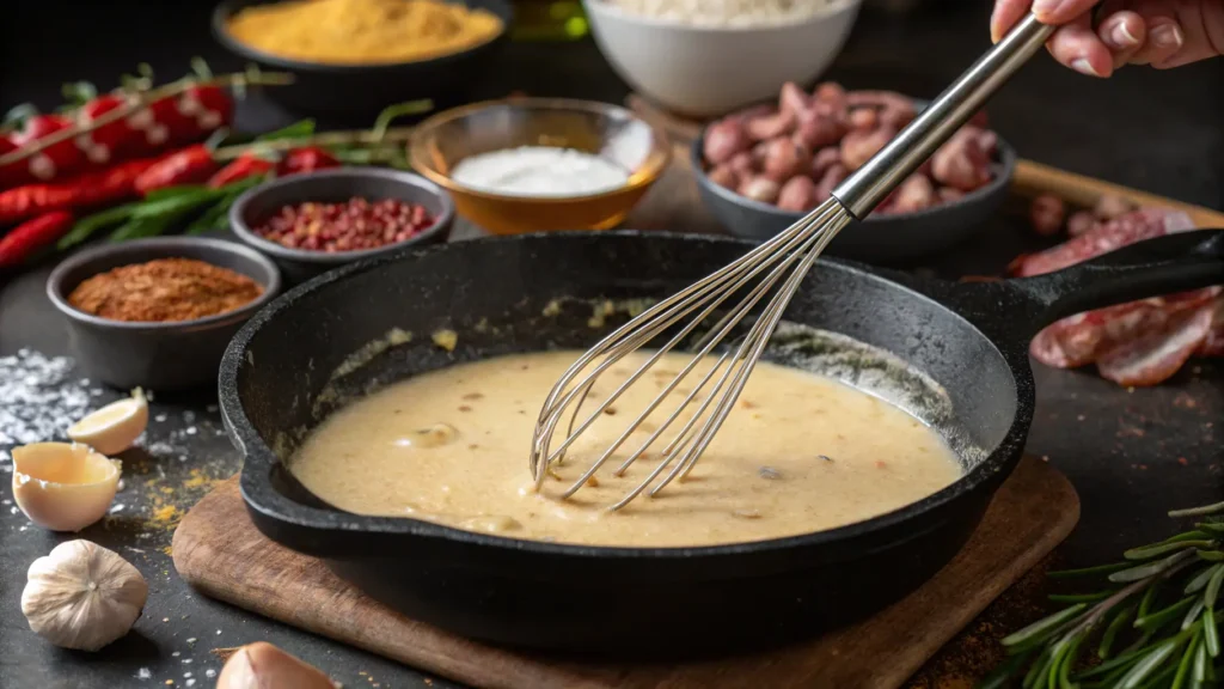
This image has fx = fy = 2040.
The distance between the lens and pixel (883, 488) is 686 mm.
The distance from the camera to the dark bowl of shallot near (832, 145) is 876 mm.
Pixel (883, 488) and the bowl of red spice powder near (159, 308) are 279 mm apart.
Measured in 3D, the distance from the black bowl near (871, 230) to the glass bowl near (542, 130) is 179 mm.
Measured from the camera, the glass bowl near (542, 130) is 926 mm away.
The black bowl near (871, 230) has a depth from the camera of 822 mm.
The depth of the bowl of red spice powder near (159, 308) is 764 mm.
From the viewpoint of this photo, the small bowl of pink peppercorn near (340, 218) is 834 mm away.
